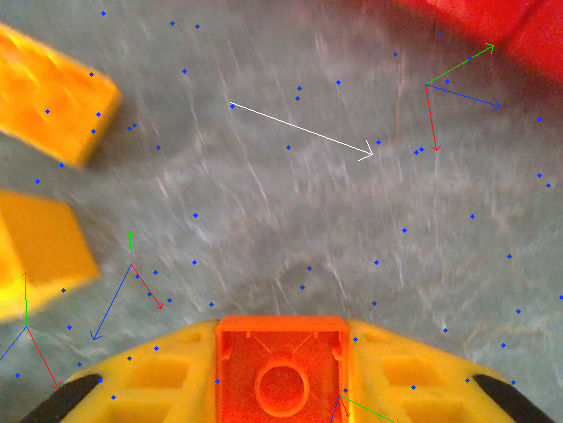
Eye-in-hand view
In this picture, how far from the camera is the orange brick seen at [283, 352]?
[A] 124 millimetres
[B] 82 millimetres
B
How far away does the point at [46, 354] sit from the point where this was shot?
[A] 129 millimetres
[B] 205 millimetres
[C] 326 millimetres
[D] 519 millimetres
A
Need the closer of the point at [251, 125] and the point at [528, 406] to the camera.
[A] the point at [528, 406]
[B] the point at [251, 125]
A
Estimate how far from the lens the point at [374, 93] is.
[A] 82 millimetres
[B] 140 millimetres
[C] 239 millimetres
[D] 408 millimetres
B
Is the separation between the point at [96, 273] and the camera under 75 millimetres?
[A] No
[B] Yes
A
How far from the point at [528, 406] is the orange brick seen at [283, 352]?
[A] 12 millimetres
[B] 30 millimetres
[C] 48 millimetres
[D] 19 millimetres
C
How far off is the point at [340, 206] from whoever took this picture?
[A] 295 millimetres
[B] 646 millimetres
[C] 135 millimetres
C
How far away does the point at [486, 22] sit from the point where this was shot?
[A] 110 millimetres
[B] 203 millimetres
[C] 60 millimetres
A
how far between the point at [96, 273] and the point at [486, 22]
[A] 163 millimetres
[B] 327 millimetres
A
